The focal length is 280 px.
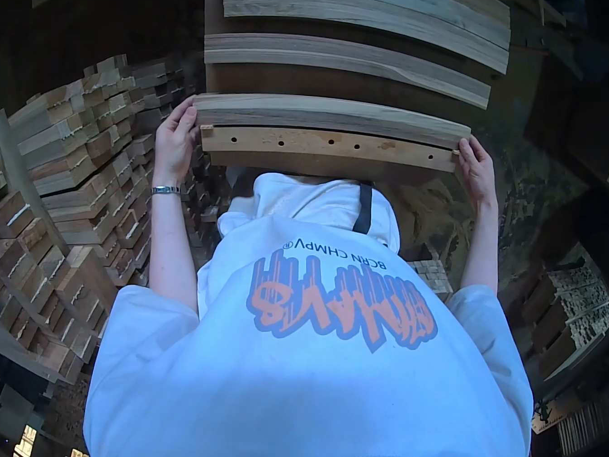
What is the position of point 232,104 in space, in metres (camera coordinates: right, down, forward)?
(-0.106, -0.191, 0.385)

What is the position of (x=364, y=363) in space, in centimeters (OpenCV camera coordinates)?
(4.8, 10.0, 18.9)

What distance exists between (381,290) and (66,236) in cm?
46.7

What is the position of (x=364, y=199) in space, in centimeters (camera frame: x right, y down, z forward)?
(9.8, -4.7, 44.6)

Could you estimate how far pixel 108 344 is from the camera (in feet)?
0.75

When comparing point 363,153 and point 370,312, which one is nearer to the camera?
point 370,312

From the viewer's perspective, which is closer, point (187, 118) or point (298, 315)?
point (298, 315)

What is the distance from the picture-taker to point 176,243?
1.270 ft

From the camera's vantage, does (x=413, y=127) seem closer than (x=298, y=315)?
No

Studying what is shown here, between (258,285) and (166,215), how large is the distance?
0.726ft

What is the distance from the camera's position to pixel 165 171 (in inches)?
15.02

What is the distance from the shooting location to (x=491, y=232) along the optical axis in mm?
416

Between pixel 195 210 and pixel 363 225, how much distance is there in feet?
1.46

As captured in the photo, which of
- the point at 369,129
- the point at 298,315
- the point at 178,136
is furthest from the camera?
the point at 369,129

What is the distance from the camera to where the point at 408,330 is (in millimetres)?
224

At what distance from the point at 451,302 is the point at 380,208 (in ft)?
0.65

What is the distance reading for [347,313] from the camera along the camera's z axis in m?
0.22

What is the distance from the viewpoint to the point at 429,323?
235mm

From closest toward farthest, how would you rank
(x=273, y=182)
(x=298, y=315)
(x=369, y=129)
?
1. (x=298, y=315)
2. (x=369, y=129)
3. (x=273, y=182)

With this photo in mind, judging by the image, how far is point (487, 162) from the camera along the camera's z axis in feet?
1.40

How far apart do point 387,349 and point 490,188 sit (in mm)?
383

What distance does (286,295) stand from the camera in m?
0.23

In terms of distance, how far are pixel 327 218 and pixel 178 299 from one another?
0.834 ft
